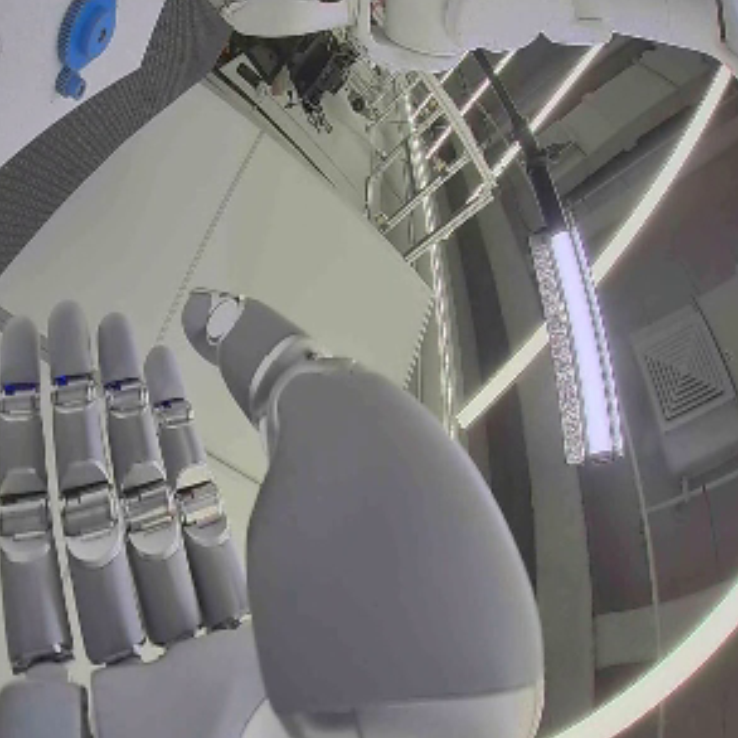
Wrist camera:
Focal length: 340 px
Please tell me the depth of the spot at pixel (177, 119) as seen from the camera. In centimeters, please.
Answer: 104.7 cm
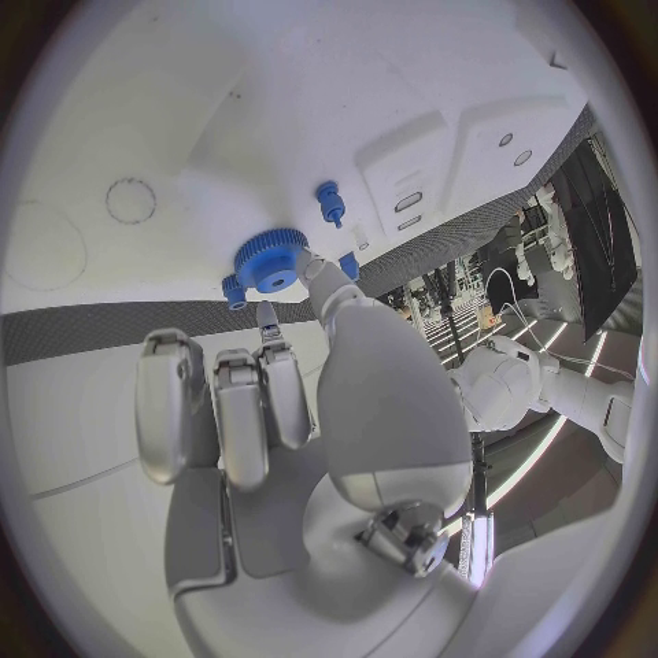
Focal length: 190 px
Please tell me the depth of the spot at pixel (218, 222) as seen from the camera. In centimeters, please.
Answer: 9.2 cm
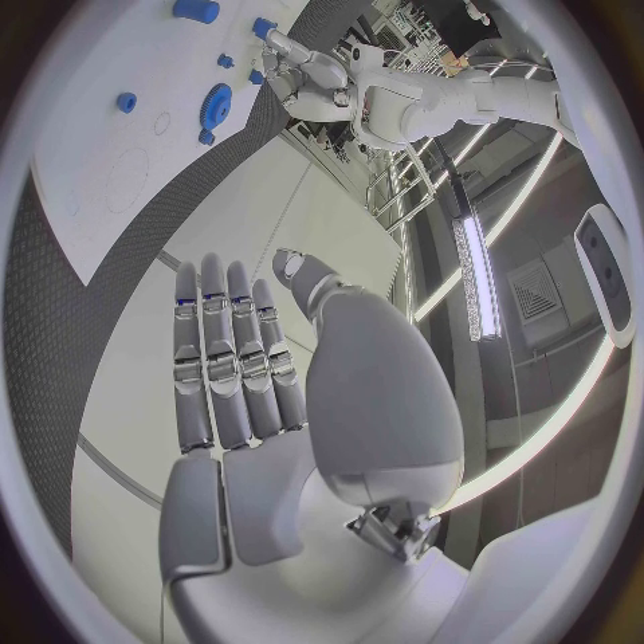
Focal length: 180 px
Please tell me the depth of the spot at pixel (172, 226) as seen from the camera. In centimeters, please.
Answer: 28.7 cm
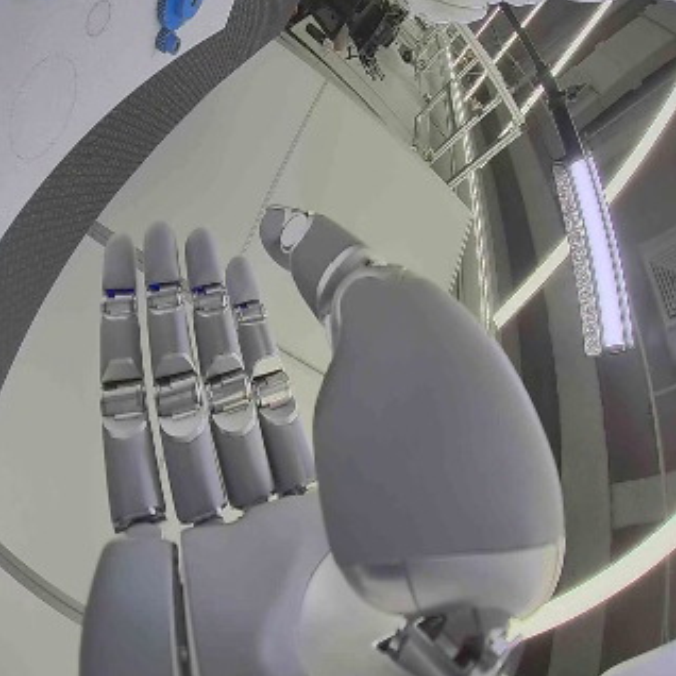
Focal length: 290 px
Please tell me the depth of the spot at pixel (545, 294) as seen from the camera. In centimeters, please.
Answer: 206.5 cm
